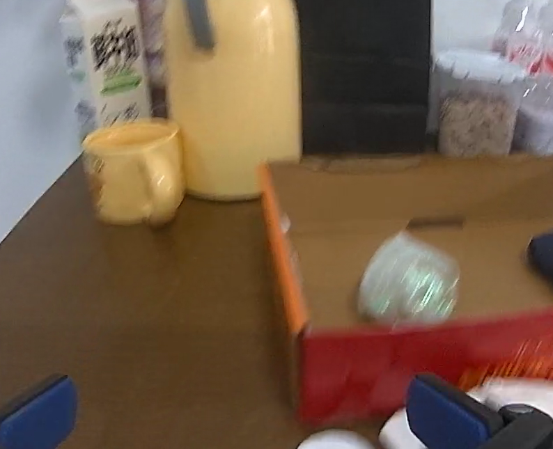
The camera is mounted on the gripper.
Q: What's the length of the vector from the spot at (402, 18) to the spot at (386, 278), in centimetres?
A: about 38.5 cm
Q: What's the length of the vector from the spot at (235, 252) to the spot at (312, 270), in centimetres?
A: about 7.2 cm
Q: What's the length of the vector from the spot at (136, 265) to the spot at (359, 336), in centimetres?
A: about 24.8 cm
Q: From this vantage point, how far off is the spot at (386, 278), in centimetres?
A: about 32.7 cm
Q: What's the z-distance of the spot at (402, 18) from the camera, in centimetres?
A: about 57.8 cm
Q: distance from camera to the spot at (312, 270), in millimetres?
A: about 409 mm
